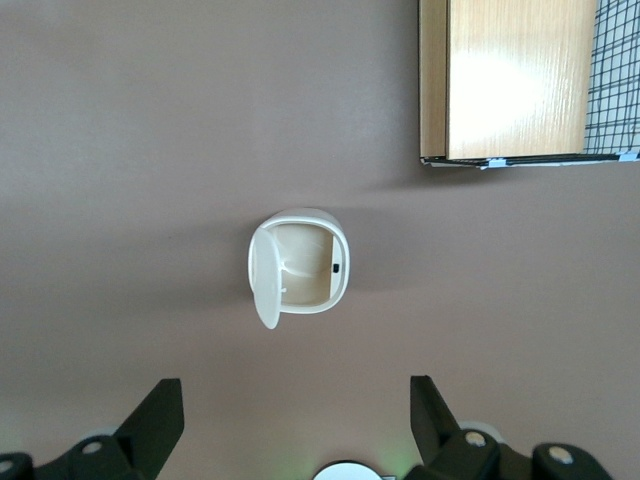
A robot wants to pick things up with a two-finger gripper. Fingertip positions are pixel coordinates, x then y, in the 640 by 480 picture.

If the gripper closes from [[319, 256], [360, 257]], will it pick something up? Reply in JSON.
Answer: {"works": true}

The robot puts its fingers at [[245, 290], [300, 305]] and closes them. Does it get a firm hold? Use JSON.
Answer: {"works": false, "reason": "slips"}

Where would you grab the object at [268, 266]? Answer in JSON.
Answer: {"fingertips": [[244, 244], [291, 260]]}

